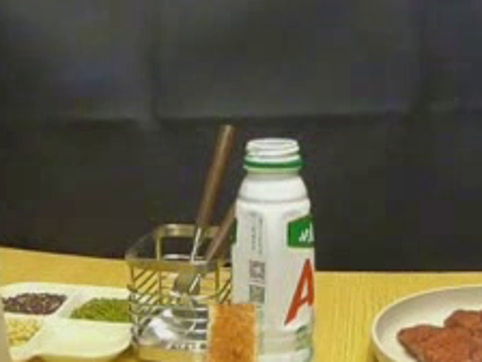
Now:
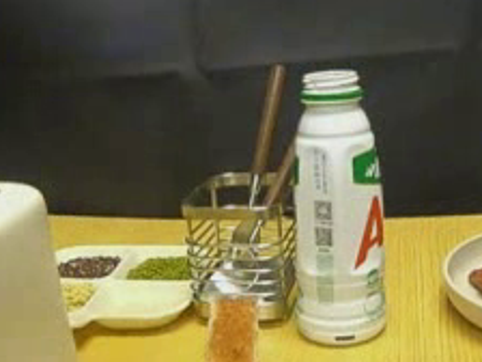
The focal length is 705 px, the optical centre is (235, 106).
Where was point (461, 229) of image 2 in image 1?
[395, 287]
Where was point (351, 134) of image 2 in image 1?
[289, 201]
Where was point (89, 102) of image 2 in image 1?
[45, 141]
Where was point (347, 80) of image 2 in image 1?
[288, 150]
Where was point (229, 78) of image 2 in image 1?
[182, 127]
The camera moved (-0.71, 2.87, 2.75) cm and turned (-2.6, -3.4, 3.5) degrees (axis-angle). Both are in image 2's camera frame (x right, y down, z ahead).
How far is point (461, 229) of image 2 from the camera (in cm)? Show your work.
Same point in image 1: (395, 287)
Lens distortion: too large to triangulate
Estimated depth ≈ 67.1 cm
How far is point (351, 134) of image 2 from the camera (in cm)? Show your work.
Same point in image 1: (289, 201)
Lens distortion: too large to triangulate
Estimated depth ≈ 44.9 cm
